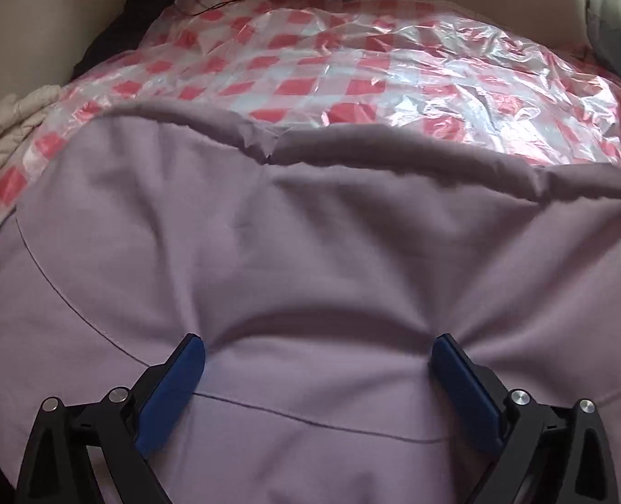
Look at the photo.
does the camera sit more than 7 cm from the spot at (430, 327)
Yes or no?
Yes.

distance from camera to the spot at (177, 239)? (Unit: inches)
Its depth is about 6.2 in.

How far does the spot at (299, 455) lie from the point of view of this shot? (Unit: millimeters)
97 mm or so.

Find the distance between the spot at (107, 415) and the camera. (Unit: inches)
It's roughly 2.3 in from the lens.

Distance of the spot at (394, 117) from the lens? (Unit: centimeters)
That's 30.1 cm.

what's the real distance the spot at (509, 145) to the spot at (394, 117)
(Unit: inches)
I'd say 5.8 in.

